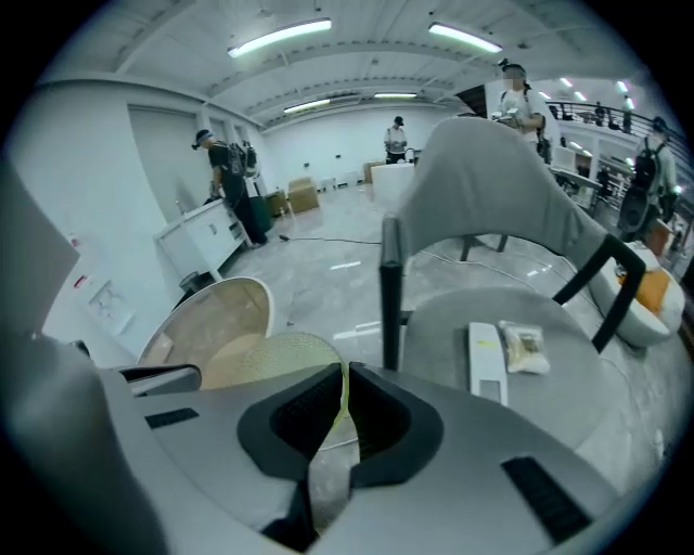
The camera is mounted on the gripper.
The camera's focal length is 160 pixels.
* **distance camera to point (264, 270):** 155.0 centimeters
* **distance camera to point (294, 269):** 143.2 centimeters
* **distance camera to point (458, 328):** 25.7 centimeters
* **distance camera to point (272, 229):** 272.7 centimeters
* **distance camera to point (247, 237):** 216.5 centimeters
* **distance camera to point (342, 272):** 124.6 centimeters
